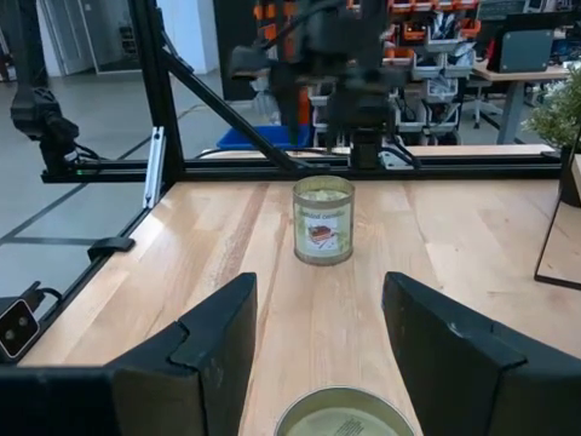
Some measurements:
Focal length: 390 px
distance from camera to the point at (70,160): 76.3 centimeters
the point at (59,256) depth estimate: 200.3 centimeters
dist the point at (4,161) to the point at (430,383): 412.7 centimeters
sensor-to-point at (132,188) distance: 73.1 centimeters
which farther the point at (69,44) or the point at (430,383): The point at (69,44)
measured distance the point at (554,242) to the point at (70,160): 83.0 centimeters
